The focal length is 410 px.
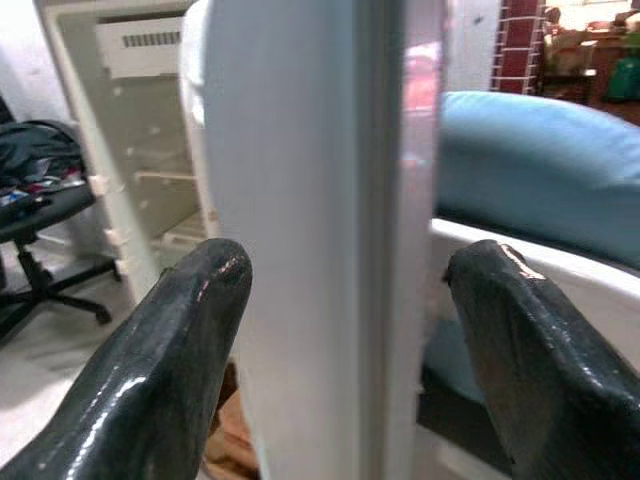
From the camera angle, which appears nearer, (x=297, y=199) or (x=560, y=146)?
(x=297, y=199)

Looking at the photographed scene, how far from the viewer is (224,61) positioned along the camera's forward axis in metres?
0.177

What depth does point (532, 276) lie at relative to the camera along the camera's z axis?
0.246 feet

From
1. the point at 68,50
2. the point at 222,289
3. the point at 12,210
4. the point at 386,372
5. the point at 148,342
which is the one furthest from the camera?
the point at 12,210

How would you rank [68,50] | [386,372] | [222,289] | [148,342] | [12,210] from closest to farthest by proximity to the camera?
[148,342] < [222,289] < [386,372] < [68,50] < [12,210]

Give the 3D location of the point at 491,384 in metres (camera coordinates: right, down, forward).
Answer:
(0.034, 0.029, 0.079)

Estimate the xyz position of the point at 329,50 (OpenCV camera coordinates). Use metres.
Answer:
(0.003, -0.076, 0.162)

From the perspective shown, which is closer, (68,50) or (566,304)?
(566,304)

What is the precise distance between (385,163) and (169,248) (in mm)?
885

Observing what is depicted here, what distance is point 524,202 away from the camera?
0.326m

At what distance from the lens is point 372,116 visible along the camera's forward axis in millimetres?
166

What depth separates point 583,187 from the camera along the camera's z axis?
0.951ft

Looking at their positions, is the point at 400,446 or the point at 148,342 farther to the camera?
the point at 400,446

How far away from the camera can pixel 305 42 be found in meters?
0.164

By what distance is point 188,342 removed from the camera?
63 millimetres

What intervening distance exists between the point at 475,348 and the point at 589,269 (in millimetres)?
261

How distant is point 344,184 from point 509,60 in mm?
800

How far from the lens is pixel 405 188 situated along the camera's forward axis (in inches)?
7.00

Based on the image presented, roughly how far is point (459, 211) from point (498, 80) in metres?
0.597

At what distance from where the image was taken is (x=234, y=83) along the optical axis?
0.591 feet

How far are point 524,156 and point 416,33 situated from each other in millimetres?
202

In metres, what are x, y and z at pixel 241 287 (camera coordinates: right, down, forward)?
(-0.019, 0.012, 0.094)

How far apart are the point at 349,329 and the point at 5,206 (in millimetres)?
1338
